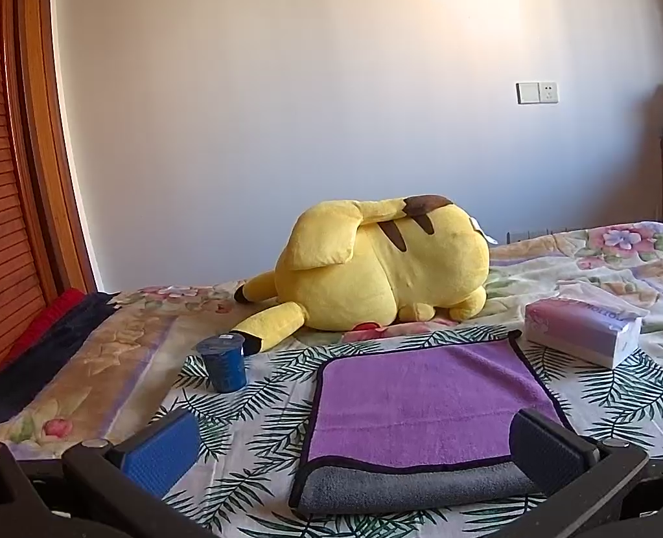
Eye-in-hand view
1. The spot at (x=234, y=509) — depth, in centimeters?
39.5 cm
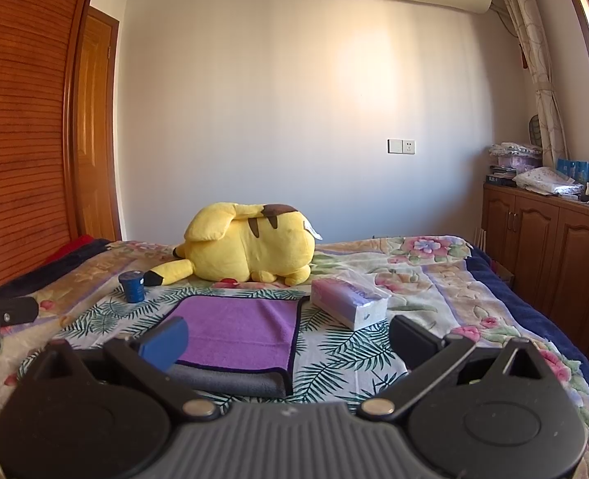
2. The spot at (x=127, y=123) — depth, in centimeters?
176.0 cm
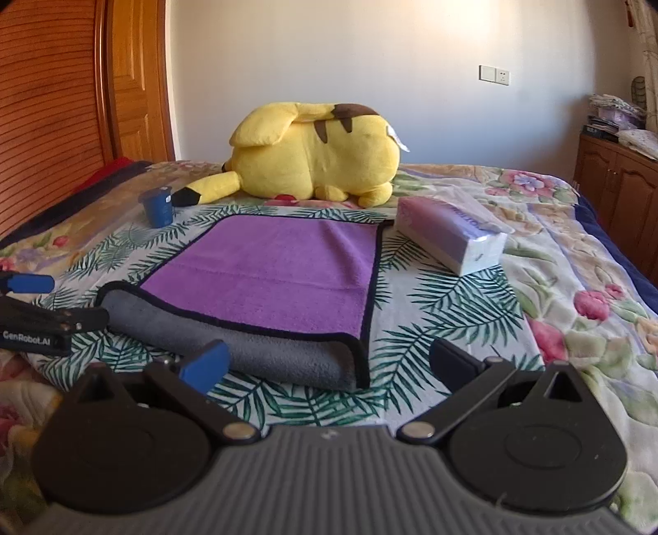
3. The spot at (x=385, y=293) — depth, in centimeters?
33.1 cm
